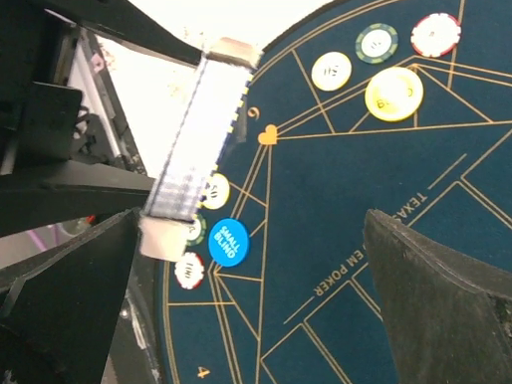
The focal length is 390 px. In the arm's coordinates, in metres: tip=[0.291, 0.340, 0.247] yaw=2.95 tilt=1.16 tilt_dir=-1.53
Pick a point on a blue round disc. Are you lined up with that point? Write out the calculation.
Blue round disc: pixel (228, 240)
Going straight down, the gripper lands at: (383, 242)
Error right in the image ≈ -0.159 m
Error up in the image ≈ 0.008 m
Image right, in the arm's axes = (cos(yaw), sin(yaw)) = (cos(2.95), sin(2.95)) = (-0.982, 0.190)
Image up, in the arm's axes = (-sin(yaw), cos(yaw)) = (-0.190, -0.982)
Move = error right × image right + error up × image up = -0.159 × (-0.982, 0.190) + 0.008 × (-0.190, -0.982) = (0.155, -0.038) m
Goal = tip + move = (0.291, 0.340) + (0.155, -0.038) = (0.446, 0.302) m
Distance to move = √(0.155² + (-0.038)²) = 0.160 m
Lined up (within 0.02 m)? 0.160 ≥ 0.02, so no
